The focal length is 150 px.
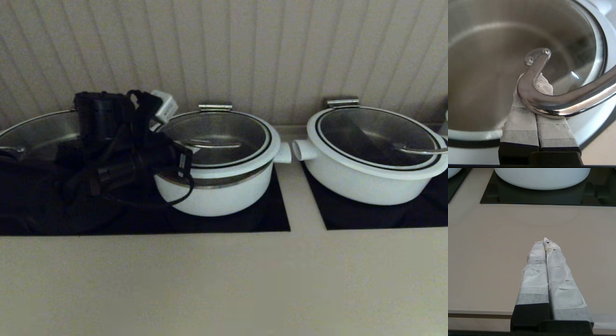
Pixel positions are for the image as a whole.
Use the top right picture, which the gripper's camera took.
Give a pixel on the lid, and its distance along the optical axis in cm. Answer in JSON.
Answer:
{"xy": [462, 77], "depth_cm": 31.5}

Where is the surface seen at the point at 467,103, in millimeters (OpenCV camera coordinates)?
(-129, 38, 289)

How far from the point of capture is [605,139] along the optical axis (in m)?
0.287

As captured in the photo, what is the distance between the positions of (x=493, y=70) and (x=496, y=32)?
0.297ft

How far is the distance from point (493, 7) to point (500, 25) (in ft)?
0.133

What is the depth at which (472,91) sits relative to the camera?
304 mm

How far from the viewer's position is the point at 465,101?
0.955 ft

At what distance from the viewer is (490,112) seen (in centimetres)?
28.2

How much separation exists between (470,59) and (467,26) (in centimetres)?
7.1

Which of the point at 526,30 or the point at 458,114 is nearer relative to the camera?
the point at 458,114

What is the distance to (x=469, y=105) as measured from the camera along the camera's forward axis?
28.7cm

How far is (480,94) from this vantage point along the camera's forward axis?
0.301m

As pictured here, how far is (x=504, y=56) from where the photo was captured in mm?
348

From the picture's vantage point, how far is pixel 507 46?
1.152 feet

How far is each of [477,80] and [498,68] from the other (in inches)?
2.06

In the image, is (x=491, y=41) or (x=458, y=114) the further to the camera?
(x=491, y=41)

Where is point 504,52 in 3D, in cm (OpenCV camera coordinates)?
(-6.4, -7.3, 35.0)
